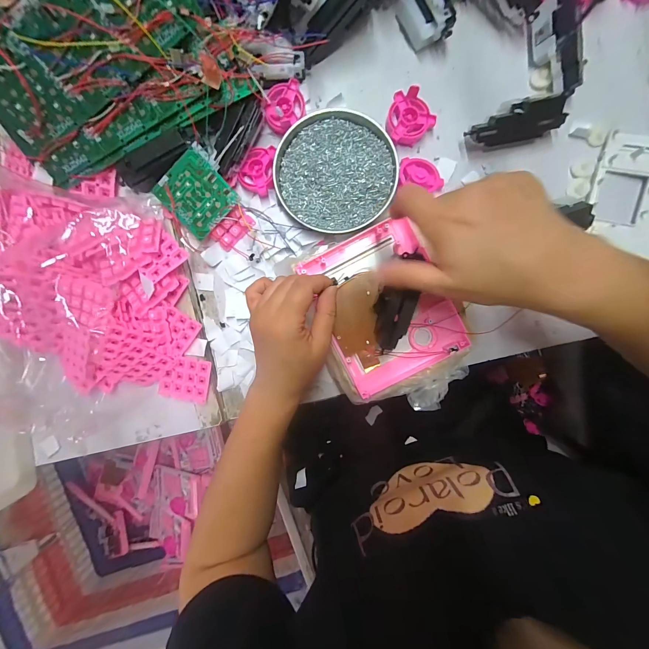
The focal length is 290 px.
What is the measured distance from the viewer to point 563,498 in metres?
0.219

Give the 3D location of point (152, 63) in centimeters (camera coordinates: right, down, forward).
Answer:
(-16.1, -24.5, 26.9)

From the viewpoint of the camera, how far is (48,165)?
1.015 ft

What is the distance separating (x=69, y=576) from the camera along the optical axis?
2.901ft

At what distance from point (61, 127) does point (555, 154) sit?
0.545 metres

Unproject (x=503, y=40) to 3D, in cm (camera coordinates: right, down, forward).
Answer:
(21.0, -33.2, 33.5)

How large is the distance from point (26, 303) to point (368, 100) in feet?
1.463

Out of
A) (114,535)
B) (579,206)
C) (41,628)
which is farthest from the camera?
(114,535)

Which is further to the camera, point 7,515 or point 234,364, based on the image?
point 7,515

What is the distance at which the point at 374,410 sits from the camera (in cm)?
44.2

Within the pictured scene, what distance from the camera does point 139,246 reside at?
0.306 m

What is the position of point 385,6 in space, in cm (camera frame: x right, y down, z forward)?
(7.2, -37.0, 33.3)

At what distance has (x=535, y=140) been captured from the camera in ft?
1.122

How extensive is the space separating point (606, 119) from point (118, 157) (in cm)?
55.8

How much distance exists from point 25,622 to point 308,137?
1317 millimetres

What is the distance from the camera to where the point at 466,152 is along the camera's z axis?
340 millimetres

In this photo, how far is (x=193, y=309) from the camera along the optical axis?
348 millimetres

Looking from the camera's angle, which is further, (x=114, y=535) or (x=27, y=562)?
(x=114, y=535)

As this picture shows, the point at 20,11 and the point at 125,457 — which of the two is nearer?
the point at 20,11

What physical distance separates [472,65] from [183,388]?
1.687 ft

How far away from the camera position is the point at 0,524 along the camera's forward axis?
75.3cm

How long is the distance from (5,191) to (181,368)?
0.849 ft

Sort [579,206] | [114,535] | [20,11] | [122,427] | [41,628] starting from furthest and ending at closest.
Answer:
[114,535] → [41,628] → [122,427] → [579,206] → [20,11]
